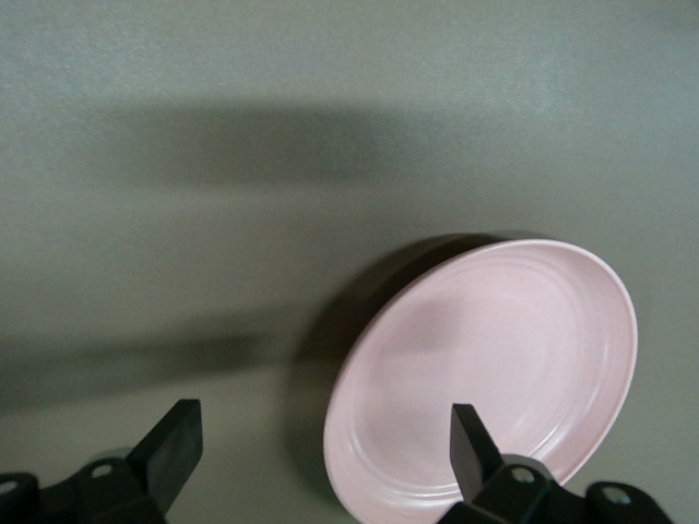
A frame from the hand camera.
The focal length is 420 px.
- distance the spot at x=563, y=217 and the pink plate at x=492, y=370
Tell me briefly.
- roughly 10.0 cm
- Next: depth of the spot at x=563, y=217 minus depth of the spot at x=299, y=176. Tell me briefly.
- Around 5.5 cm deeper.
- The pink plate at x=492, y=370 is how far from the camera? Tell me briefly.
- About 25.9 cm from the camera.
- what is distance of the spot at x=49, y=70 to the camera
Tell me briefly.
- The spot at x=49, y=70 sits about 14.9 cm away.
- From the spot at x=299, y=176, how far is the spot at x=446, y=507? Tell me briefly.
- Straight line: 23.5 cm.
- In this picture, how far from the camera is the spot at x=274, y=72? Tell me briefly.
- 17.2 cm or so.
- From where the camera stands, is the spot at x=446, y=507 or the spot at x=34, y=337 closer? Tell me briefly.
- The spot at x=34, y=337, I think.
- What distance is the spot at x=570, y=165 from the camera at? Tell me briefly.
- 23.2 cm.
